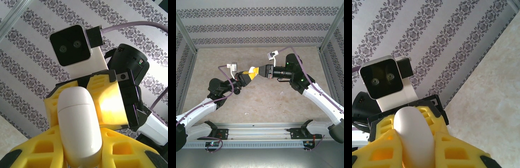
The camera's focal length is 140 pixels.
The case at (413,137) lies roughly 2 cm from the fingertips.
